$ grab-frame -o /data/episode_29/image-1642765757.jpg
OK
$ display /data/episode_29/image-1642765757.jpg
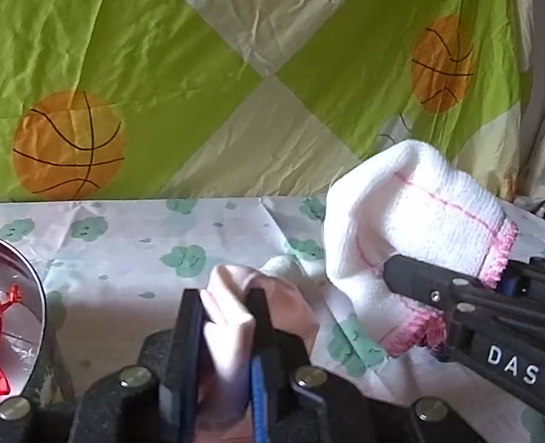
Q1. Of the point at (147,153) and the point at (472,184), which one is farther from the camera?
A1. point at (147,153)

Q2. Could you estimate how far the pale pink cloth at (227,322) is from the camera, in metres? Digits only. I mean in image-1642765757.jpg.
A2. 0.097

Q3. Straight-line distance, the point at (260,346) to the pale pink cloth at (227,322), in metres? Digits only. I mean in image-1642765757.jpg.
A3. 0.011

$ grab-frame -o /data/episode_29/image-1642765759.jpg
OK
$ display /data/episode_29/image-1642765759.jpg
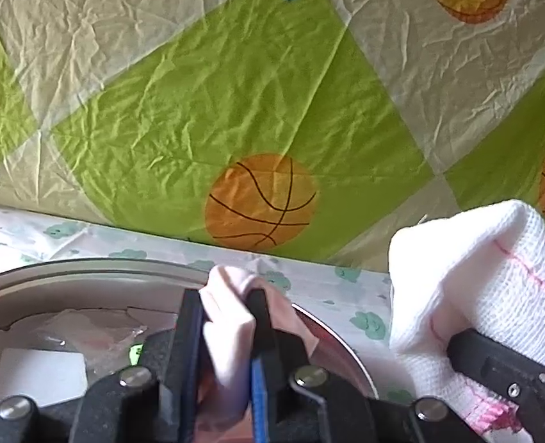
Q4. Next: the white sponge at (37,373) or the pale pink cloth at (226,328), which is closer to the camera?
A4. pale pink cloth

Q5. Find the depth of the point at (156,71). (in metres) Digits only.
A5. 0.450

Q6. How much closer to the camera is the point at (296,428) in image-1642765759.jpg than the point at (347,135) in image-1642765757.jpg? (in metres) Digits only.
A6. 0.477

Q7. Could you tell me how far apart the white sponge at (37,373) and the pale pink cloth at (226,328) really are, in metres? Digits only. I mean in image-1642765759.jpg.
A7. 0.172

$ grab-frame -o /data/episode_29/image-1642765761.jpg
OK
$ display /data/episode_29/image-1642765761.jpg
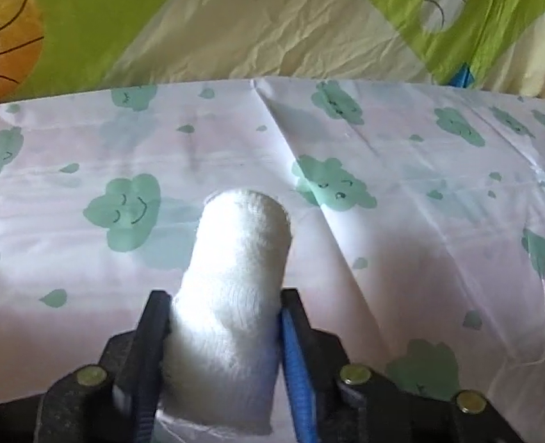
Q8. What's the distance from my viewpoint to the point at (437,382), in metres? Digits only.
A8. 0.151

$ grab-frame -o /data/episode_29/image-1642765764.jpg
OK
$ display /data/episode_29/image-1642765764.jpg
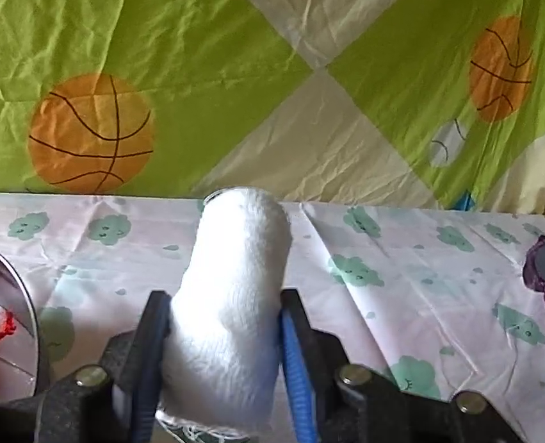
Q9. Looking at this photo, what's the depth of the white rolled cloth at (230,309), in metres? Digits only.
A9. 0.105

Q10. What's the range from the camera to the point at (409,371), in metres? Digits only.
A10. 0.237

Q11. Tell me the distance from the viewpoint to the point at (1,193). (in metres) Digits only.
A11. 0.391

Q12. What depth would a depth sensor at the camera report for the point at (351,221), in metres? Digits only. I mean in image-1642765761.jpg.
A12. 0.217

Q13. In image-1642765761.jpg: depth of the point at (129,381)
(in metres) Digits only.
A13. 0.074

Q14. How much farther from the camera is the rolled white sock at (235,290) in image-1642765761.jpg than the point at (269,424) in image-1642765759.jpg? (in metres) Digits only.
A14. 0.037

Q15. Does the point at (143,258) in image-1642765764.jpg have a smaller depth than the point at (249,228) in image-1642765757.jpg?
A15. Yes.

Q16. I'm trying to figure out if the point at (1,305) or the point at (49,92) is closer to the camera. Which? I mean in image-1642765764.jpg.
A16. point at (1,305)

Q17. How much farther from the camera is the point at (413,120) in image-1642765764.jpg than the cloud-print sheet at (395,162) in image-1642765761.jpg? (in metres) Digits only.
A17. 0.207

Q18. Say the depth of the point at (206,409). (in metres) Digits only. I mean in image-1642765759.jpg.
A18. 0.094

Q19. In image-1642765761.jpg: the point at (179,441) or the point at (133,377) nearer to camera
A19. point at (133,377)

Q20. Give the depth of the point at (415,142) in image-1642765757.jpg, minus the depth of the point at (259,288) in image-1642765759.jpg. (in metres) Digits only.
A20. 0.051

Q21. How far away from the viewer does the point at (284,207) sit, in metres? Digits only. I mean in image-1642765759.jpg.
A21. 0.525

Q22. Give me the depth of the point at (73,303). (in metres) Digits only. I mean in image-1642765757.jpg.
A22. 0.277

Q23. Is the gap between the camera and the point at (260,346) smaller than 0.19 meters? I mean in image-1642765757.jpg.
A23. Yes.

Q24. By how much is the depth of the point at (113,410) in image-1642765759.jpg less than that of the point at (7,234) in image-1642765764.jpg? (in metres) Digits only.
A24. 0.263

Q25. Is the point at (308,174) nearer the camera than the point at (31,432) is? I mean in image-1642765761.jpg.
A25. No.

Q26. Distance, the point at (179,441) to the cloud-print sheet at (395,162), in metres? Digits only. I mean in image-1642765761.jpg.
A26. 0.228

